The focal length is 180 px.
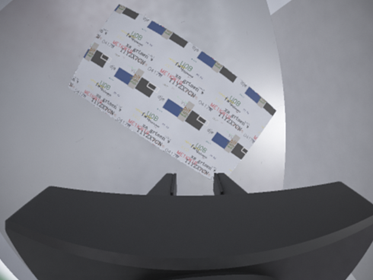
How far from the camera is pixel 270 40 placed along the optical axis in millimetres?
240

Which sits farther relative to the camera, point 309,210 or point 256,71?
point 256,71

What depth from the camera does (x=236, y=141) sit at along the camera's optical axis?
21.9 cm

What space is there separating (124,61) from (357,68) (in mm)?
571

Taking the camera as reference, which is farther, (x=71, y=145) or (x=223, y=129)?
(x=71, y=145)

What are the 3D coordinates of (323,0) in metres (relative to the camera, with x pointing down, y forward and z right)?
(-0.440, 0.328, 0.435)

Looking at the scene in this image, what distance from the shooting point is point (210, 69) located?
0.640 feet

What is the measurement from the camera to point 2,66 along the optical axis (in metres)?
0.218

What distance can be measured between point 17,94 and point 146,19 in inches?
12.00

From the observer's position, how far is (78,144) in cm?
27.3

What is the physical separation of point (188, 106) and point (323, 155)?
0.622 m

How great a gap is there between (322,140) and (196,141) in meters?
0.593

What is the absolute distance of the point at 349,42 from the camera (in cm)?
30.3

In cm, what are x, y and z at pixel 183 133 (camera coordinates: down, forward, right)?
(-0.8, 21.4, -0.3)

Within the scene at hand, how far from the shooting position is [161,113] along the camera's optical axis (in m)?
0.206

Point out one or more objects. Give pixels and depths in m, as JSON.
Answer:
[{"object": "box", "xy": [171, 94], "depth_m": 0.201}]

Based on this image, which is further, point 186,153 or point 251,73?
point 251,73

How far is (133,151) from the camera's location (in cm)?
28.0
